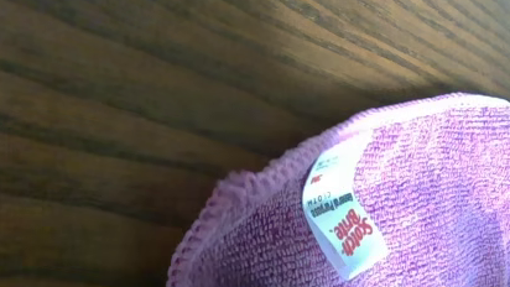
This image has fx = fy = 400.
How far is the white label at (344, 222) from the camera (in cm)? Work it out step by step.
Physical size ≈ 3.7 cm
Opposite edges: (333, 148), (352, 277)
Size in the image = √((352 - 333)² + (277 - 148)²) = 130 px
Distance from the camera = focal length × physical size / size in the image = 400 × 3.7 / 130 = 11.4 cm
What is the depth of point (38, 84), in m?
0.07
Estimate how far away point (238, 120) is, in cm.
9.6
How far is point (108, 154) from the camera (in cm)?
7.9
